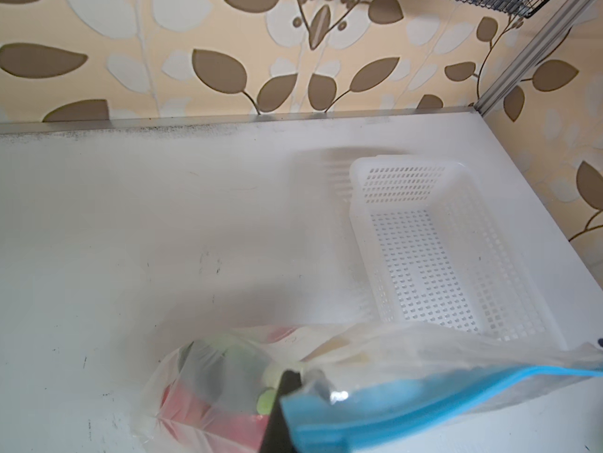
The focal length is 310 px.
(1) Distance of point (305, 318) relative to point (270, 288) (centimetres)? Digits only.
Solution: 6.6
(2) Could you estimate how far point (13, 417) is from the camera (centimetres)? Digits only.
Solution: 34.3
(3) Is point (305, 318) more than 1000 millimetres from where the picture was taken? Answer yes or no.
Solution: no
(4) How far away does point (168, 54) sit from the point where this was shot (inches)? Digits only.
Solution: 19.2
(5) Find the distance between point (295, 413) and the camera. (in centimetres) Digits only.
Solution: 7.8
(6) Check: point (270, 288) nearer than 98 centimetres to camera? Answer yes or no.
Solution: yes
